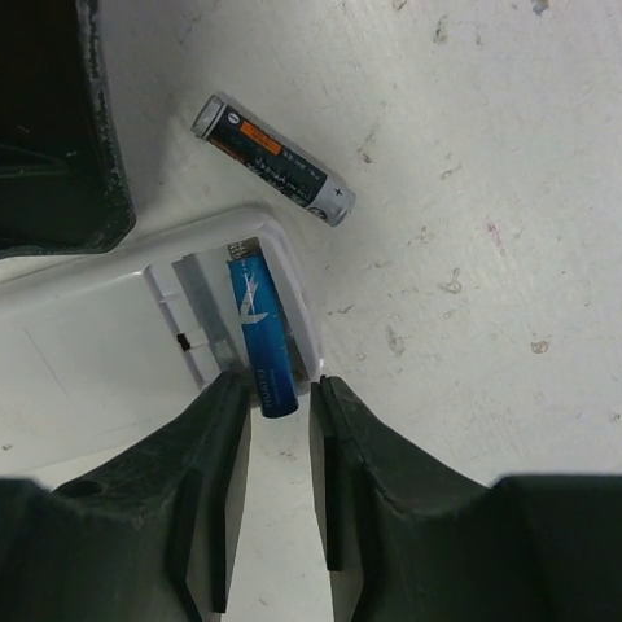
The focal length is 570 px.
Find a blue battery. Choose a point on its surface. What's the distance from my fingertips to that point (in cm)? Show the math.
Where the fingertips would meet: at (278, 379), depth ~ 14.9 cm
Blue battery: at (254, 285), depth ~ 13.6 cm
Forward = object depth - fingertip depth = 13.6 - 14.9 = -1.3 cm
Right of the fingertips ~ -0.6 cm
Down from the fingertips ~ -2.4 cm
Distance = sqrt(forward**2 + right**2 + down**2) = sqrt((-1.3)**2 + (-0.6)**2 + (-2.4)**2) = 2.8 cm
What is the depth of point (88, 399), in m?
0.164
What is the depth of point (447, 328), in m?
0.166
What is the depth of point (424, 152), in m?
0.139
